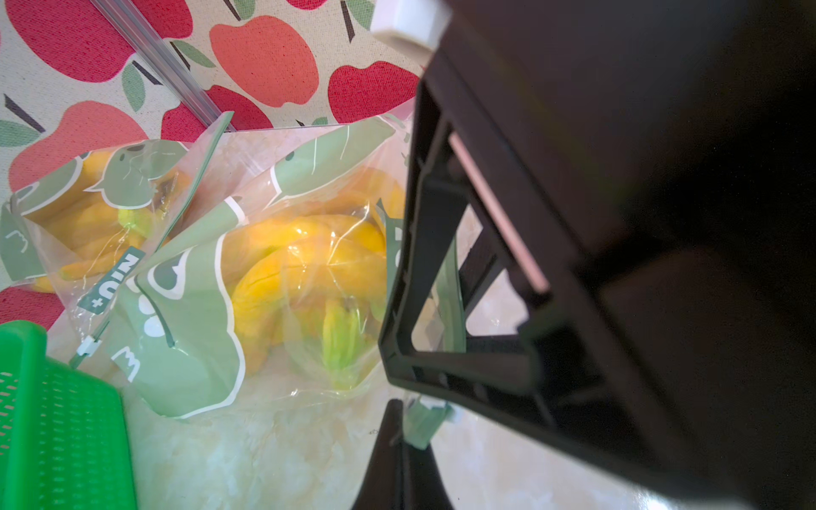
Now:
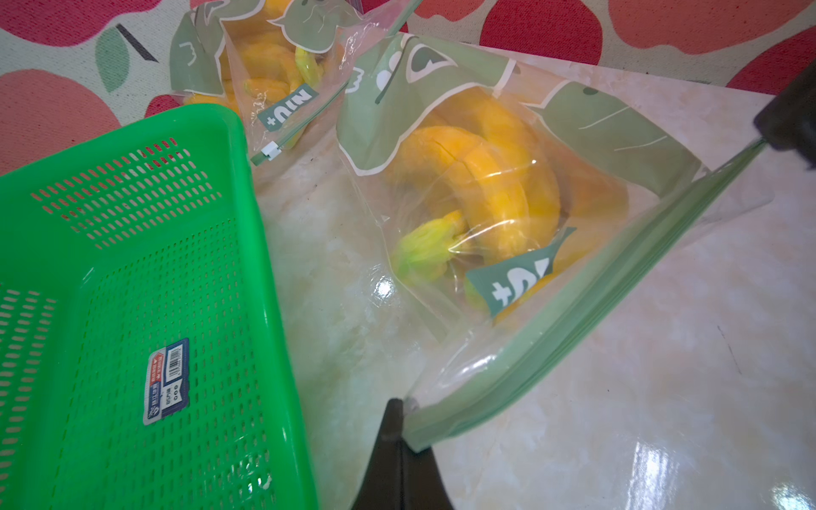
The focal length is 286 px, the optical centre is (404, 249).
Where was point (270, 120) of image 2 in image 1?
[96, 302]
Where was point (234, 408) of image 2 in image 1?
out of view
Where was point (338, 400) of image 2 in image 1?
out of view
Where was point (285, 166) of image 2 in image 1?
hidden
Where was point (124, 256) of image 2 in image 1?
out of view
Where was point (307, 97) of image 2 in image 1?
[134, 261]
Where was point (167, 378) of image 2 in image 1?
out of view
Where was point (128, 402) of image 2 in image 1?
out of view
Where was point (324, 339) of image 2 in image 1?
out of view
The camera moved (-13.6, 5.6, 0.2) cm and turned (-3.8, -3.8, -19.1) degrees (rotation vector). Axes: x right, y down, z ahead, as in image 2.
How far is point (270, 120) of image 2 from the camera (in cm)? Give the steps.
Match in image 1: (96, 302)
Lens distortion: small
With the camera's turn undone = (96, 302) rotated by (3.8, 3.8, 19.1) degrees = (136, 186)
Shift in x = 136 − 270 = -134 px
Pixels from centre = 136 − 404 = -268 px
Depth = (focal length × move right − pixels from centre × move ahead) ÷ shift = (286 × (-13.6) − (-268) × 0.2) ÷ (-134) = (-3889.6 − (-53.6)) ÷ (-134) = -3836 ÷ (-134) = 28.6 cm
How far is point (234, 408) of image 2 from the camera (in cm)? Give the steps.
Match in image 1: out of view, so can't triangulate
Depth ≈ 21.4 cm
